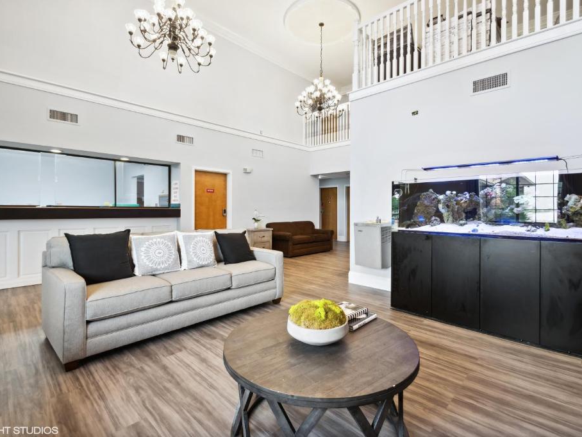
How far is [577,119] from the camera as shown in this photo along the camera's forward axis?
8.72 feet

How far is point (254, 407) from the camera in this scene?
1.70 meters

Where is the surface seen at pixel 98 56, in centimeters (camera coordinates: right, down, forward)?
(-327, -276, 502)

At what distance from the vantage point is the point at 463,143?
3.38 metres

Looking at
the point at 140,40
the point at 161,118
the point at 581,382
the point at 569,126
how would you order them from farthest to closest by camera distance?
the point at 161,118 > the point at 140,40 > the point at 569,126 > the point at 581,382

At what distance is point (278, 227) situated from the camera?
7686mm

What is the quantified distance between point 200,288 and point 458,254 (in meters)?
2.60

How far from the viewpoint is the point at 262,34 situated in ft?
22.2

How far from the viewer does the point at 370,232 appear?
4.05m

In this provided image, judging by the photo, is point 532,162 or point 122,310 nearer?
point 122,310

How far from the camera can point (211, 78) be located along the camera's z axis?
6488 millimetres

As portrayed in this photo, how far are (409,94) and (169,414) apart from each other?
429cm

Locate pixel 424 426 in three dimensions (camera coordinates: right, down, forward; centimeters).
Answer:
(72, 112, 150)

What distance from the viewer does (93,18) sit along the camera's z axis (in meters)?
4.97

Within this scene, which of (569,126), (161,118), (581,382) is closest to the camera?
(581,382)

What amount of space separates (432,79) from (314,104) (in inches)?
117

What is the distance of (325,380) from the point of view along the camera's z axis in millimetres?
1178

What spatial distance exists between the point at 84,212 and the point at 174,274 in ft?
10.2

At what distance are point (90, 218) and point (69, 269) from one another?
289 centimetres

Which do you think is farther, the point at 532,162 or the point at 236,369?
the point at 532,162

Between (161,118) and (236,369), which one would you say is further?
(161,118)

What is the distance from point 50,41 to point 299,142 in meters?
5.65

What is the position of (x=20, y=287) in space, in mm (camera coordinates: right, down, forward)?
(-4013, 1030, 4433)
